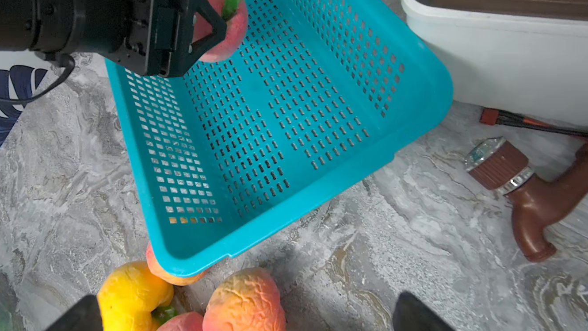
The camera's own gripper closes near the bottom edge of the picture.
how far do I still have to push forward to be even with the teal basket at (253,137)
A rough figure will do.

~26 centimeters

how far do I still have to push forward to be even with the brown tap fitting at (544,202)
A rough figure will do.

~12 centimeters

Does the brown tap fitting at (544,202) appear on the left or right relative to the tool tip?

right

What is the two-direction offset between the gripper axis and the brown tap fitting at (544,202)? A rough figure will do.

right: 22 centimeters; down: 5 centimeters

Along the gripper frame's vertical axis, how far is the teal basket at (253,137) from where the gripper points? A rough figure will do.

down: 7 centimeters

